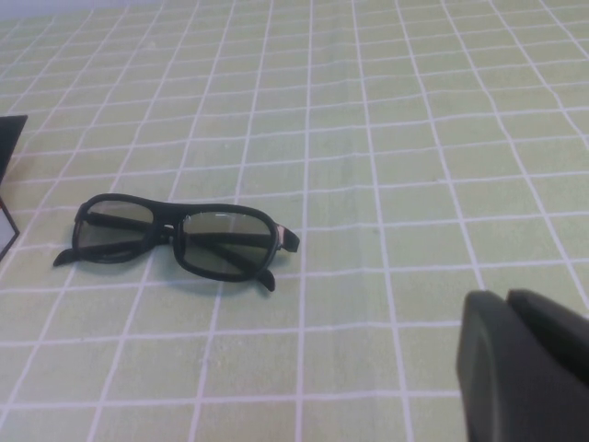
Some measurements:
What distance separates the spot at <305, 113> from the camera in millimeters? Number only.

483

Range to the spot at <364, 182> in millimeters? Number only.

397

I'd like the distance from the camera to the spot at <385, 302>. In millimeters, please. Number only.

309

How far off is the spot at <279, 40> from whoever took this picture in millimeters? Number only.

618

